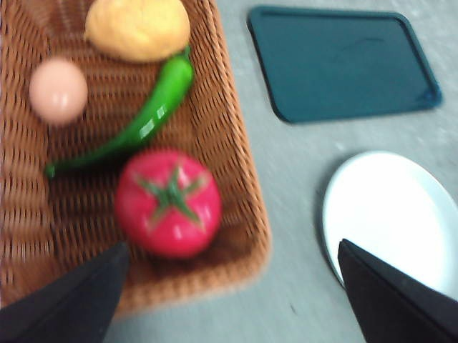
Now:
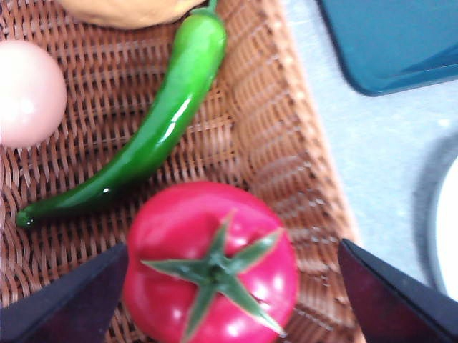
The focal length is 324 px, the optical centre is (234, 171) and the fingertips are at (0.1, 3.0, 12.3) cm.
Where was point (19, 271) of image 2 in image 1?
[42, 204]
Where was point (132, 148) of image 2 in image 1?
[124, 133]
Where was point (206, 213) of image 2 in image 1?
[169, 162]
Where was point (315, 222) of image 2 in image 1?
[240, 191]
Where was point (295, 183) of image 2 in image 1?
[229, 165]
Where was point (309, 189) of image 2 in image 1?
[236, 167]
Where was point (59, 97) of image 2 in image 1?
[82, 97]
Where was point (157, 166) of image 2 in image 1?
[140, 148]
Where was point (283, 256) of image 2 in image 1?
[212, 195]
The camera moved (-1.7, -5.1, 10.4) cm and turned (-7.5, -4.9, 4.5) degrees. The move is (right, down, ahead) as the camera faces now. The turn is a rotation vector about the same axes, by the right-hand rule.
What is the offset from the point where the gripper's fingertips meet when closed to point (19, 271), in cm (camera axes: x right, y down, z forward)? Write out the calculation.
Match in image 1: (42, 204)
Lens distortion: small
With the camera's turn undone = (42, 204) rotated by (7.5, 4.9, -4.5) degrees = (80, 174)
Shift in y = 174 − 271 = -97 px
Pixels from centre = 174 − 171 = 3 px
Depth = (focal length × move down − pixels from centre × move ahead) / shift = (324 × (-5.1) − 3 × 10.4) / (-97) = (-1652.4 − 31.2) / (-97) = -1683.6 / (-97) = 17.4 cm
Right of the camera = (x − centre x) × depth / focal length = (19 − 234) × 17.4 / 324 = -11.5 cm
Down from the camera = (y − centre y) × depth / focal length = (271 − 171) × 17.4 / 324 = 5.4 cm
Offset = (right, down, depth) − fingertips = (-11.5, 5.4, 17.4) − (0.1, 3.0, 12.3) = (-11.6, 2.4, 5.1) cm
Is that point where the fingertips would close? no
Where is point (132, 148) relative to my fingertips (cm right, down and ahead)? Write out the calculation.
Match in image 1: (124, 133)
Lens distortion: small
With the camera's turn undone = (124, 133) rotated by (7.5, 4.9, -4.5) degrees = (148, 98)
Shift in y = 98 − 148 = -50 px
Pixels from centre = 98 − 171 = -73 px
Depth = (focal length × move down − pixels from centre × move ahead) / shift = (324 × (-5.1) − (-73) × 10.4) / (-50) = (-1652.4 − (-759.2)) / (-50) = -893.2 / (-50) = 17.9 cm
Right of the camera = (x − centre x) × depth / focal length = (132 − 234) × 17.9 / 324 = -5.6 cm
Down from the camera = (y − centre y) × depth / focal length = (148 − 171) × 17.9 / 324 = -1.3 cm
Offset = (right, down, depth) − fingertips = (-5.6, -1.3, 17.9) − (0.1, 3.0, 12.3) = (-5.7, -4.3, 5.6) cm
Is that point where the fingertips would close? no
